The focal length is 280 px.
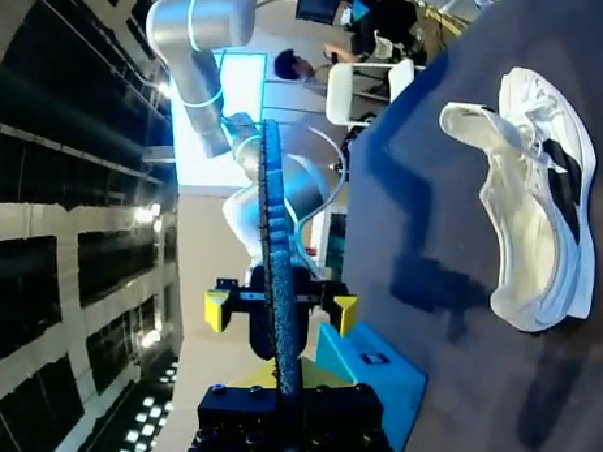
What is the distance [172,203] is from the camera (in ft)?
20.248

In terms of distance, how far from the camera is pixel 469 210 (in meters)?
0.382

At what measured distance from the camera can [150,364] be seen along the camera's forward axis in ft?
17.131

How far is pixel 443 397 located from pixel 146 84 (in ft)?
22.662

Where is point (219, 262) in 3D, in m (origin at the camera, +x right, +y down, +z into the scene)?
(-0.762, 0.332, 2.466)

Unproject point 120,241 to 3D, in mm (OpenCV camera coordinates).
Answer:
(-3670, 237, 4729)

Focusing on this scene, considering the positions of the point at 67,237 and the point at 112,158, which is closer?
the point at 67,237

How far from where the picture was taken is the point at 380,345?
585mm

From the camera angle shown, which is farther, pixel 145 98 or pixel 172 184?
pixel 172 184

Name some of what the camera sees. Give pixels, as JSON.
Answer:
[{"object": "insole", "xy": [276, 272]}, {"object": "shoe", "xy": [537, 212]}]

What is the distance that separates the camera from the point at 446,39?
4.735 feet

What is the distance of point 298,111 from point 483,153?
2.060 meters

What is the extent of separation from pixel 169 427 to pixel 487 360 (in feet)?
8.130

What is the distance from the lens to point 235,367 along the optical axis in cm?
240.4

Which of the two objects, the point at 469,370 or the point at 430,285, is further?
the point at 430,285

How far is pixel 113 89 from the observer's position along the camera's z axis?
13.205ft

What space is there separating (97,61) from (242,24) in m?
5.483

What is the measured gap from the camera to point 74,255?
11.501 feet
